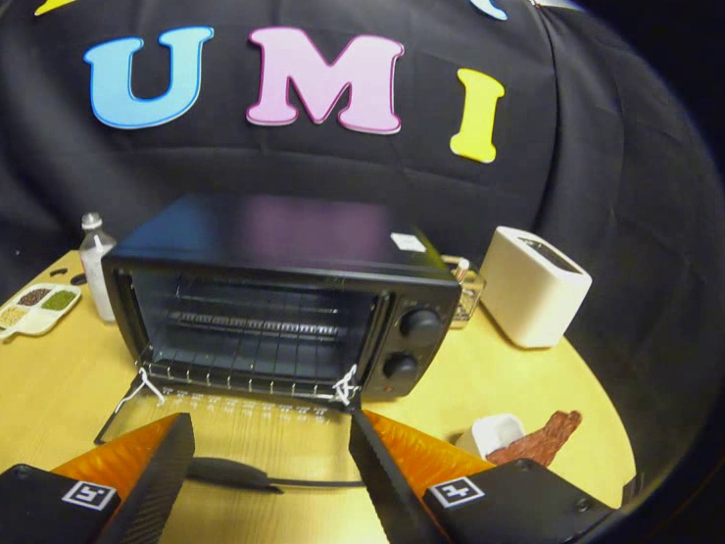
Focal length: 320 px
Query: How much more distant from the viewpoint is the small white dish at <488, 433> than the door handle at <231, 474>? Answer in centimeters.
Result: Around 8.3 cm, I think.
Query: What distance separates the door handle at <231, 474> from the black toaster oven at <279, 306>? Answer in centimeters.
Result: I get 24.9 cm.
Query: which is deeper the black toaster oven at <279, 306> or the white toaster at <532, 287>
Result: The white toaster is more distant.
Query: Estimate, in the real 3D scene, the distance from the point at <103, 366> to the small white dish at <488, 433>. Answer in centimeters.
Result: About 47.9 cm apart.
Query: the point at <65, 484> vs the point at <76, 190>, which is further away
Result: The point at <76, 190>, by depth.
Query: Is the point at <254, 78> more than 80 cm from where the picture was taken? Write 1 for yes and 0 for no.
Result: 0
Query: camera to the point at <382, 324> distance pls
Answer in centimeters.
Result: It's about 28.4 cm away.
